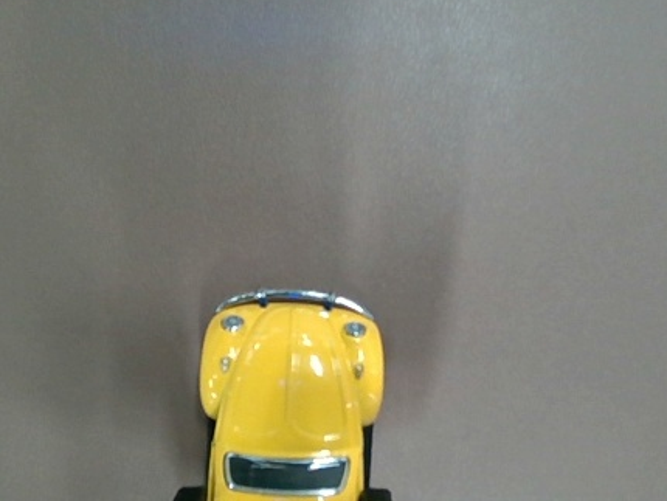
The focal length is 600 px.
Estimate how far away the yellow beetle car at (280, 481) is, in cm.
14.1
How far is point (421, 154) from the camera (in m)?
0.16
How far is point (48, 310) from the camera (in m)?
0.16
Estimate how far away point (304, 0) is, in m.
0.15
